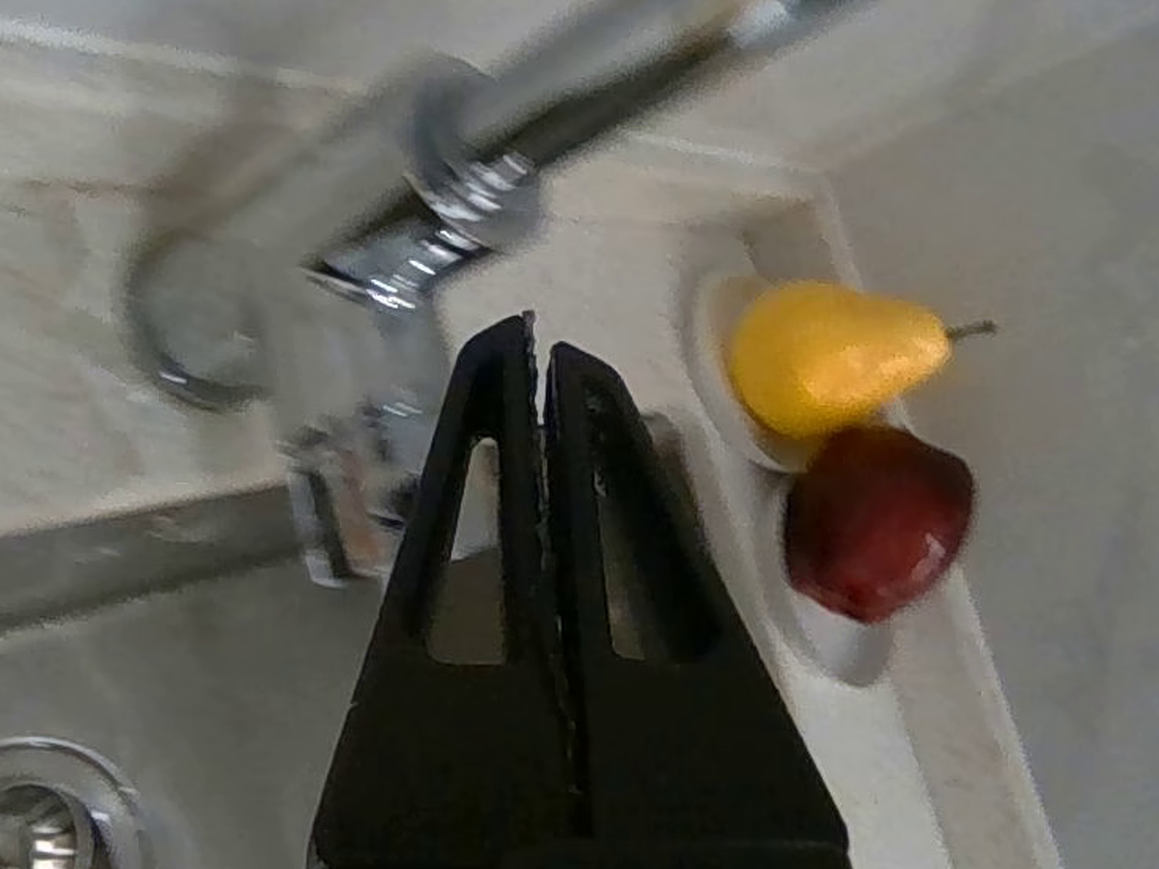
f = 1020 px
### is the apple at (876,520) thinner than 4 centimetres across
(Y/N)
N

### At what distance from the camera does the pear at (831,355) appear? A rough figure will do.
~46 centimetres

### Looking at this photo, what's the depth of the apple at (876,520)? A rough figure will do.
~44 centimetres

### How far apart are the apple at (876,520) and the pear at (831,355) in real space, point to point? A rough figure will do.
~8 centimetres

